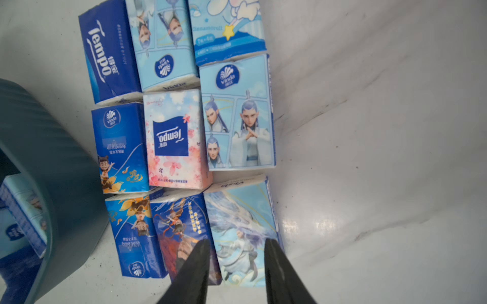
**the move, not forward, that aims the claw at the box at x=104, y=22?
a) 11 cm right and 11 cm up
b) 11 cm right and 11 cm down
c) 11 cm left and 11 cm up
d) 11 cm left and 11 cm down**
c

**How much more must the gripper move forward for its fingers to be level with the box at x=104, y=22?
a) 5 cm
b) 11 cm**
b

